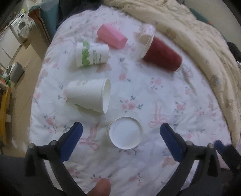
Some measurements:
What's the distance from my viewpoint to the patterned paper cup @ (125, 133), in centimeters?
~13.7 cm
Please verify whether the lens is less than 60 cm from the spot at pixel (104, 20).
yes
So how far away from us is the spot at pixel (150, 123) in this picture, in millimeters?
~211 mm
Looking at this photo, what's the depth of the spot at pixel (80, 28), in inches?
~11.9 in
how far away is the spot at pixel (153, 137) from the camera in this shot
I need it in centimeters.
~20.0 cm
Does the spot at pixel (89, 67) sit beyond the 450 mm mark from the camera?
no
